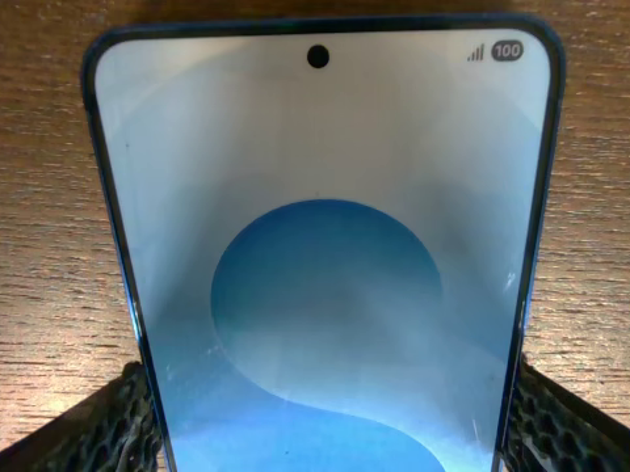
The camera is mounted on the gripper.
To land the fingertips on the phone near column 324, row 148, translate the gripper 0.1cm to the left, 5.5cm up and 0.3cm back.
